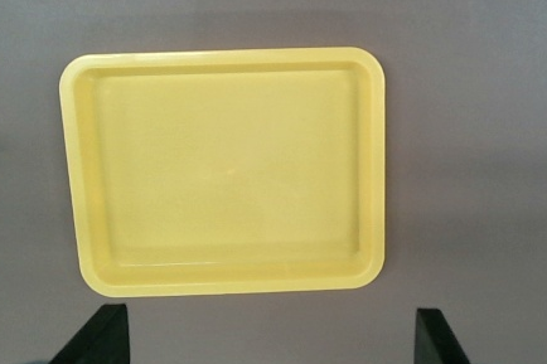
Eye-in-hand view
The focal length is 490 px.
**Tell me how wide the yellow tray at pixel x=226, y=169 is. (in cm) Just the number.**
33.2

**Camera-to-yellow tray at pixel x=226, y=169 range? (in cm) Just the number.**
54.2

